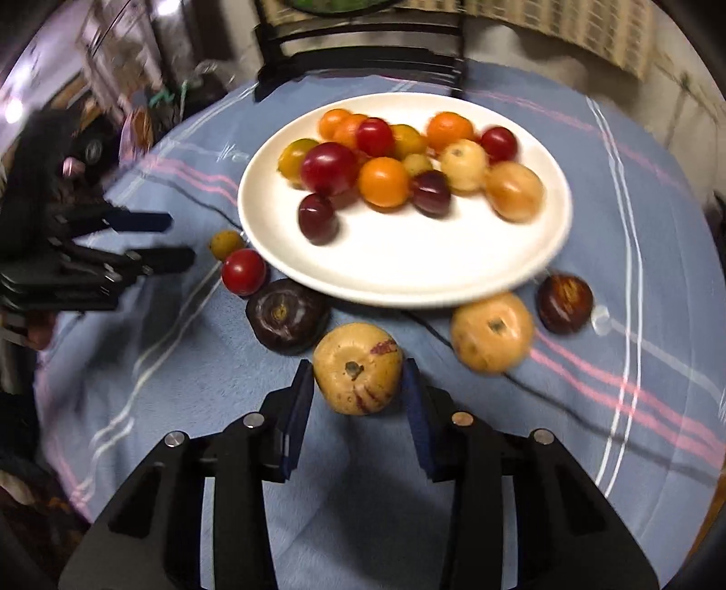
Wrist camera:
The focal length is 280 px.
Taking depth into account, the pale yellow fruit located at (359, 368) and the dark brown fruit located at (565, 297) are 13 cm apart.
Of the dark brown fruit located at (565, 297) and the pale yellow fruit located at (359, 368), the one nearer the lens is the pale yellow fruit.
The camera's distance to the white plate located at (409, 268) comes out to 17 cm.
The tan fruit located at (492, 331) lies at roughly 12 cm from the camera.
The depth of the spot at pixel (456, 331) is 13 cm.
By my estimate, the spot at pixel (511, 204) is 16 cm from the camera.
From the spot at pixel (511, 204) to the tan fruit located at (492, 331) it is 9 cm.
